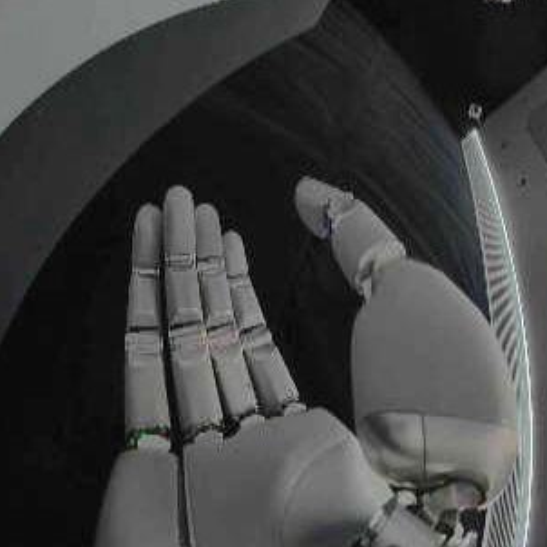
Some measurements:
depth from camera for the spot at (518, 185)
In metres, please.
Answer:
1.388 meters
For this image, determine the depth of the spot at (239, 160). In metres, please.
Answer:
0.688 meters
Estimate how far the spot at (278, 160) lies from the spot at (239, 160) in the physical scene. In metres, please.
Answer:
0.135 meters
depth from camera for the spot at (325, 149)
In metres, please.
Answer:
0.887 meters
